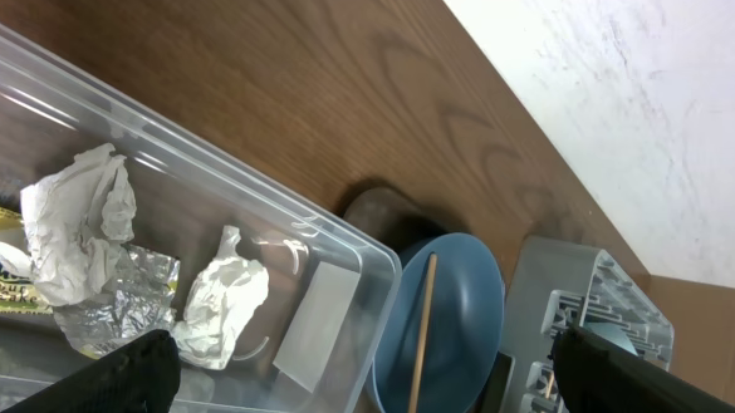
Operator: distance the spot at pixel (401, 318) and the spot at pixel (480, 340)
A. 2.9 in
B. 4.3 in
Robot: B. 4.3 in
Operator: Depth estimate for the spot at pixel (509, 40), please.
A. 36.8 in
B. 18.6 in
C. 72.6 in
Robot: B. 18.6 in
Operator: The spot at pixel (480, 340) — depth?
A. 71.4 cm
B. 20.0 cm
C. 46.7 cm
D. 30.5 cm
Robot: C. 46.7 cm
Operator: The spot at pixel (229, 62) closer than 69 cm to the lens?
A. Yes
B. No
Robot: A. Yes
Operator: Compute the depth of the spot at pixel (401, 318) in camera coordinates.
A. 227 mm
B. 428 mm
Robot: B. 428 mm
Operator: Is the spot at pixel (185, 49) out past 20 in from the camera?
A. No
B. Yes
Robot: A. No
